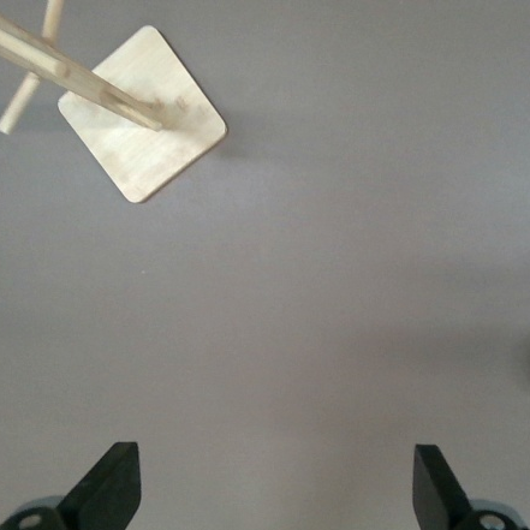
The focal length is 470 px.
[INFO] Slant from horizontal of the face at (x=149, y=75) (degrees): 1°
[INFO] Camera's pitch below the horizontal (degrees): 81°
